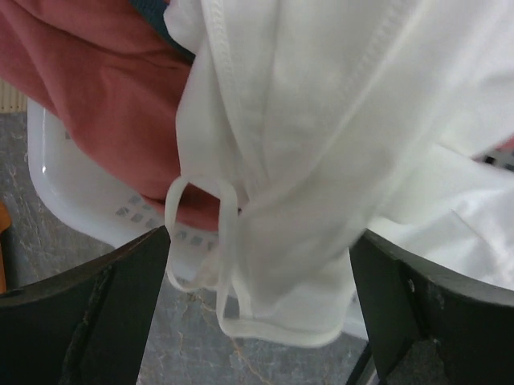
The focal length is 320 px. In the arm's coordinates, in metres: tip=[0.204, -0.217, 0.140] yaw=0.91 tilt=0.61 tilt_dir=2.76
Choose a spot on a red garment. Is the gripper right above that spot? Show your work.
Red garment: pixel (86, 58)
Going straight down, the gripper lands at: (258, 232)
Error right in the image: about -0.085 m
Error up in the image: about 0.081 m
Image right, in the arm's axes = (cos(yaw), sin(yaw)) = (cos(0.91), sin(0.91)) = (0.614, 0.790)
Image up, in the arm's axes = (-sin(yaw), cos(yaw)) = (-0.790, 0.614)
Move = error right * image right + error up * image up = -0.085 * (0.614, 0.790) + 0.081 * (-0.790, 0.614) = (-0.116, -0.017) m
Target = tip + move = (0.204, -0.217) + (-0.116, -0.017) = (0.088, -0.234) m
Distance to move = sqrt((-0.116)^2 + (-0.017)^2) = 0.117 m
Lined up (within 0.02 m)? 0.117 >= 0.02, so no
